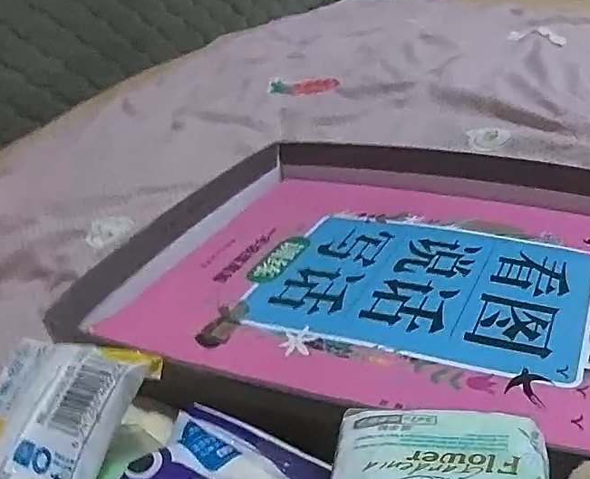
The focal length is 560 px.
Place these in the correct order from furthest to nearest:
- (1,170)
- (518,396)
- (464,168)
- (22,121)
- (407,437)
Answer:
1. (22,121)
2. (1,170)
3. (464,168)
4. (518,396)
5. (407,437)

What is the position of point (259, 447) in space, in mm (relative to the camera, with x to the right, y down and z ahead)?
(-12, 60, 157)

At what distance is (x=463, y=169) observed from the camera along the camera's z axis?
1.147 ft

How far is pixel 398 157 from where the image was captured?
0.371 m

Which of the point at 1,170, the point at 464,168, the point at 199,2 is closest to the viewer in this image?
the point at 464,168

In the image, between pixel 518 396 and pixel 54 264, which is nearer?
pixel 518 396

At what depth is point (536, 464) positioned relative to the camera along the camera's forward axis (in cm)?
11.1

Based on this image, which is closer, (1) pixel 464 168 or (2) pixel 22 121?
(1) pixel 464 168

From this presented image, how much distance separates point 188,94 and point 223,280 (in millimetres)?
387

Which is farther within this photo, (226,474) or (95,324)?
(95,324)

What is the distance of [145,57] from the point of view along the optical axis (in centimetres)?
86.6

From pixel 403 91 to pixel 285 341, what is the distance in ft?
1.122

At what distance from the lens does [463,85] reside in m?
0.525

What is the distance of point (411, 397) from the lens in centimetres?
20.4

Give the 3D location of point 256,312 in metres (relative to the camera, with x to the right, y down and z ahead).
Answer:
(-0.019, 0.035, 0.273)

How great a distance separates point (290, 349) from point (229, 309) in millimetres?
51

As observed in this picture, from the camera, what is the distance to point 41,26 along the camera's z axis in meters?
0.697

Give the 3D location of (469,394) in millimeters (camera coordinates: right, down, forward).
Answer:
(66, 58, 199)

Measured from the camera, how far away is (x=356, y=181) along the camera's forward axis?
389 mm

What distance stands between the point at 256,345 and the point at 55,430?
0.116 meters

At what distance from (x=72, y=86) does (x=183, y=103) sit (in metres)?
0.269

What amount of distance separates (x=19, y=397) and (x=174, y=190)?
27.0 cm

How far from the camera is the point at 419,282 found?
0.270 metres
